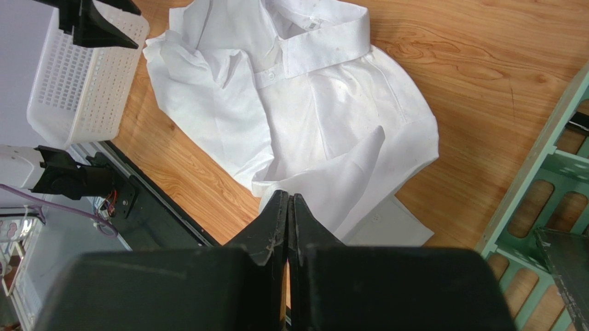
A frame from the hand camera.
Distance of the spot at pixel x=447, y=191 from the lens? Around 12.4 inches.
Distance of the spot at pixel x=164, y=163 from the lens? Around 22.7 inches.
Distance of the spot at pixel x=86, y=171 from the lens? Around 23.1 inches.
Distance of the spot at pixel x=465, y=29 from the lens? Around 12.7 inches.
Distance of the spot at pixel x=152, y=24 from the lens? Around 25.5 inches.
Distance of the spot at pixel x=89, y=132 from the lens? Around 23.8 inches.
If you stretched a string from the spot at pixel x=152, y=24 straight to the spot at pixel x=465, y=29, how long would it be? Around 24.2 inches.
